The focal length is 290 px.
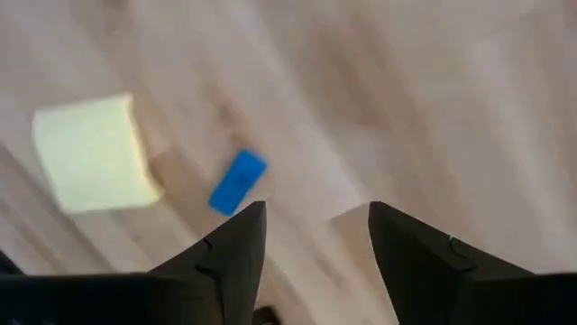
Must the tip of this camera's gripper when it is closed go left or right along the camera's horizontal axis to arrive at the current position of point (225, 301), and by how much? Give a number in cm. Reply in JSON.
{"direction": "left", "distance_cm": 2.5}

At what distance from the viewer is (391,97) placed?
0.17m

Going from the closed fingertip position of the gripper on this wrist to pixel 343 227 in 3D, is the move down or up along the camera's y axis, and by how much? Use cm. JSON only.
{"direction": "down", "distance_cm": 2.6}

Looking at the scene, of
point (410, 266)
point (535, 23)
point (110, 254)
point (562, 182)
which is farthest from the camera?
point (110, 254)

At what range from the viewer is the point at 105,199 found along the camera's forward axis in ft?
0.75

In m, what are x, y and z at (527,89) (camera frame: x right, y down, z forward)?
(0.126, -0.040, 0.157)

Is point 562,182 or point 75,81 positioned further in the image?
point 75,81

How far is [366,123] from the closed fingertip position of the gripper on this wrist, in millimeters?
87

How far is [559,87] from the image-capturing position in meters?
0.15

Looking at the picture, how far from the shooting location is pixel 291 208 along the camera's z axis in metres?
0.21

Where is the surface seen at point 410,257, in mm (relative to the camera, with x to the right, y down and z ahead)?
(31, 25, 77)

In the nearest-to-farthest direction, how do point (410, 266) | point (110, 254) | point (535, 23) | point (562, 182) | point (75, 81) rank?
point (410, 266) → point (535, 23) → point (562, 182) → point (75, 81) → point (110, 254)

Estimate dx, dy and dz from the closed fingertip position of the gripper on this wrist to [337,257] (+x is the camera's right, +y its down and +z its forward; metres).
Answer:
(0.021, 0.050, 0.105)

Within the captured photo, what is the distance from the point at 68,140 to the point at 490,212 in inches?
11.71

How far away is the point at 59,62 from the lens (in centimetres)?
19.5

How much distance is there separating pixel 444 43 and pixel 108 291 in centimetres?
17.8

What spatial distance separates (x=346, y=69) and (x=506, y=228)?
0.472 feet

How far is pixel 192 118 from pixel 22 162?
153 millimetres

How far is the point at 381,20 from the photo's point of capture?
15.7 centimetres

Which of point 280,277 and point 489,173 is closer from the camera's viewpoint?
point 489,173

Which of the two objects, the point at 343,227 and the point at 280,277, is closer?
the point at 343,227

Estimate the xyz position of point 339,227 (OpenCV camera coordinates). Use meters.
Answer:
(0.031, 0.045, 0.206)

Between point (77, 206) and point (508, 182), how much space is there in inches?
12.20

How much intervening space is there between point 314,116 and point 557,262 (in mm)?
184

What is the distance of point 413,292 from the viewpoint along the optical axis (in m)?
0.08

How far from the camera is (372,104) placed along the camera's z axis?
0.567 feet

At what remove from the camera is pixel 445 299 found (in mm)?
63
